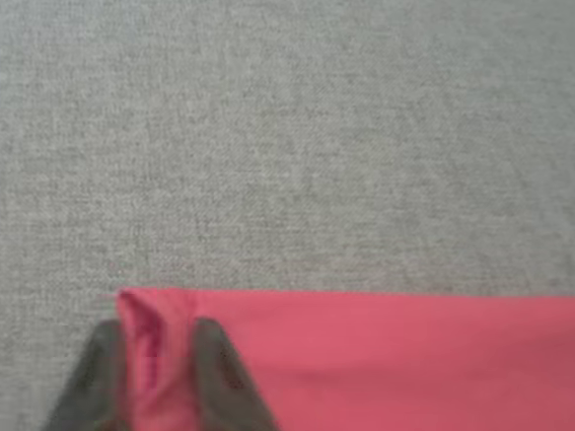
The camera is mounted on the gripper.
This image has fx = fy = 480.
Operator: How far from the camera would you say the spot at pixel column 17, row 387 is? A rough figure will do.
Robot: 0.08 metres or so.
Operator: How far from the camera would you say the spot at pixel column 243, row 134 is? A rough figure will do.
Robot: 0.13 metres or so.
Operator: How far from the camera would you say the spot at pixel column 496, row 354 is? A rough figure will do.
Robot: 0.11 metres or so.
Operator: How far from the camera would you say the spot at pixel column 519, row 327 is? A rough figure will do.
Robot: 0.12 metres or so.
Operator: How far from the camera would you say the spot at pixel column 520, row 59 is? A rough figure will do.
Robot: 0.18 metres or so.
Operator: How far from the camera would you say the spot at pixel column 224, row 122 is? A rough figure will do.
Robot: 0.13 metres or so.
